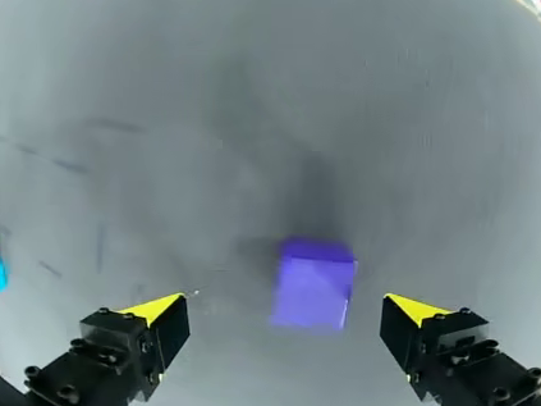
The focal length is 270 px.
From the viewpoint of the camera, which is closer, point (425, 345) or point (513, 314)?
point (425, 345)

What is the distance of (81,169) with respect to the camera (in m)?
0.14

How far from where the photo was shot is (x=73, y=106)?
14.2 centimetres

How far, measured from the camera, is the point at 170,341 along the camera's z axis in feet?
0.30

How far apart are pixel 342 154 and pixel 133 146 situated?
0.11 meters

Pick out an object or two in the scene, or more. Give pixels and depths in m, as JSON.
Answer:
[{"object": "purple cube", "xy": [313, 283], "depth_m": 0.101}]

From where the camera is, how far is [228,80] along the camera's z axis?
12.8 centimetres

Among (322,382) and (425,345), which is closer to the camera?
(425,345)

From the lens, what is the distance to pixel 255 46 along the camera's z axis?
12.4 centimetres

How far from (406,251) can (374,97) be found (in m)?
0.08

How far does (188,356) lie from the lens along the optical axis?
150mm

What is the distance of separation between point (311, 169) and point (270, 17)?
0.09m

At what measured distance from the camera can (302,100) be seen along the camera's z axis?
12.4cm

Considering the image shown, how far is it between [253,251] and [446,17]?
0.583ft

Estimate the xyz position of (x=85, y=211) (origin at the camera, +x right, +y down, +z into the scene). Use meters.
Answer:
(-0.123, 0.006, 0.148)

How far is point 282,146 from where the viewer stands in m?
0.13

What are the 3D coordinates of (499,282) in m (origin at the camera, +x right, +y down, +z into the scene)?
(0.143, 0.051, 0.120)
